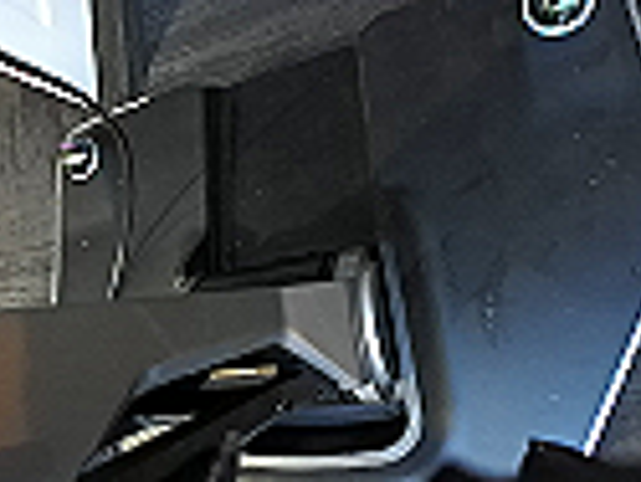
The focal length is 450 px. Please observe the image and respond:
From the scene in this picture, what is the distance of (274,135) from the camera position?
1.712ft

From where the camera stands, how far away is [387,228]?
383 mm

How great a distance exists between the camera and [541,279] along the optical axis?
0.36 m

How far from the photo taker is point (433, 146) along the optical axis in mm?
416

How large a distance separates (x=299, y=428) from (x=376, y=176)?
0.26 metres

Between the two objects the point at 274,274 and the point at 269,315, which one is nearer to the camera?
the point at 269,315

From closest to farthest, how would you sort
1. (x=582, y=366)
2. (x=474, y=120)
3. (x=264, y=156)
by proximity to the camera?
(x=582, y=366) < (x=474, y=120) < (x=264, y=156)

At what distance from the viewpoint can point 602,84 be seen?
1.232 ft

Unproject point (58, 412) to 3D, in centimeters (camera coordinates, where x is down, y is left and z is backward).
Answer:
(4.4, 6.7, -11.1)

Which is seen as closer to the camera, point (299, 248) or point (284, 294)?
point (284, 294)

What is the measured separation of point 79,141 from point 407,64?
1.357 ft

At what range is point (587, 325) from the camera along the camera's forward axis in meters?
0.35

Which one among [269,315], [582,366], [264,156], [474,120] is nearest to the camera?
[269,315]

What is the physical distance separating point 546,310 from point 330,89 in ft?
1.05

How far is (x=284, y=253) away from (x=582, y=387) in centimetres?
28.6

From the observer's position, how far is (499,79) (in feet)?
1.33

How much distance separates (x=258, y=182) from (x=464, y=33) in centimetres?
25.6

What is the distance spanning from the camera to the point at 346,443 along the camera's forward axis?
1.290 ft

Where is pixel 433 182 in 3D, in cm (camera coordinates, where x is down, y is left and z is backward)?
(-5.3, -10.2, -41.0)

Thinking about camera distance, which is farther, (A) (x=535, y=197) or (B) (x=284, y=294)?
(A) (x=535, y=197)

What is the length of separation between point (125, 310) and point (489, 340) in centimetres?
30.9

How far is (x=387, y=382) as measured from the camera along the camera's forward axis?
13.14 inches

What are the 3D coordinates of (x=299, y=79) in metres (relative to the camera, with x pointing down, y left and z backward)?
(-0.192, 0.025, -0.533)
